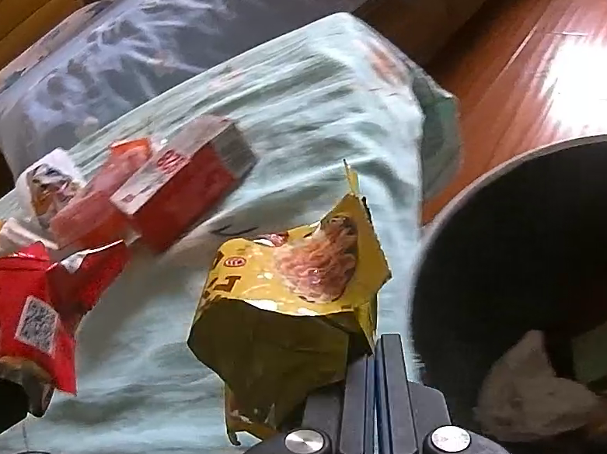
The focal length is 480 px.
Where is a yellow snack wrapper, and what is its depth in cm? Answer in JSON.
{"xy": [285, 314], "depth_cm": 10.2}
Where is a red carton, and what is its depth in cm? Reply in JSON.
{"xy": [203, 161], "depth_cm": 26.4}
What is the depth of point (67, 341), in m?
0.146
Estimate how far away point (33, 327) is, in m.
0.132
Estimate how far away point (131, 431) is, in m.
0.176
